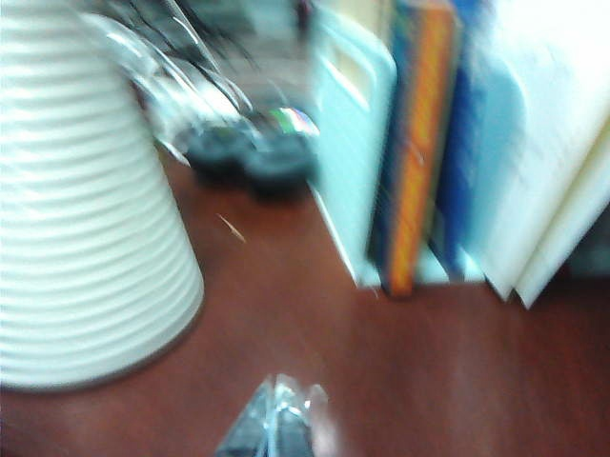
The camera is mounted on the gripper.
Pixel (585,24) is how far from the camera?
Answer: Pixel (585,24) sits about 11.5 inches away.
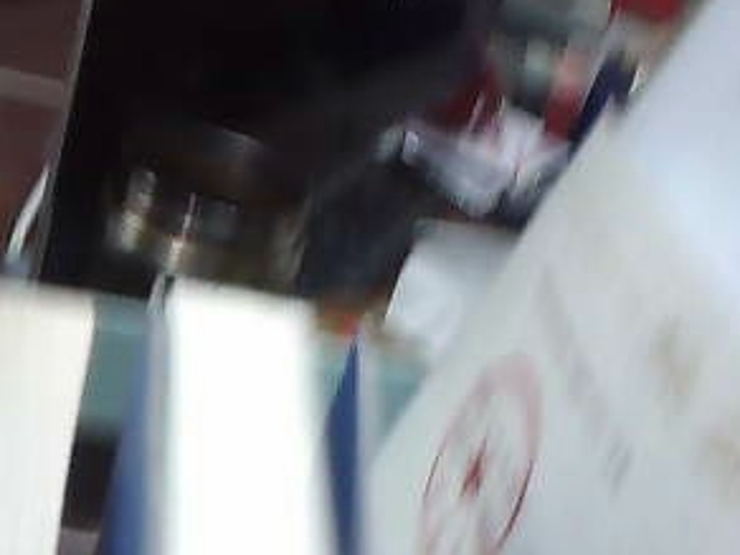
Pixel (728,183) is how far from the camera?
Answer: Pixel (728,183) sits about 8.0 inches away.
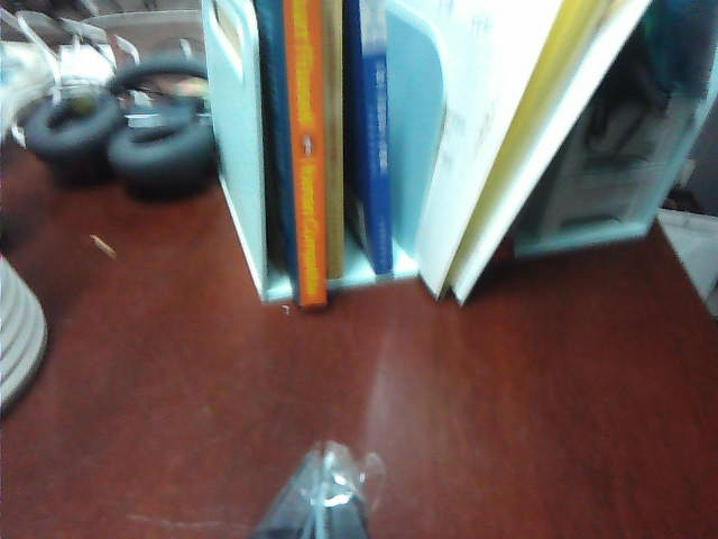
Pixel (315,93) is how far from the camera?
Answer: Pixel (315,93) sits about 10.2 inches away.
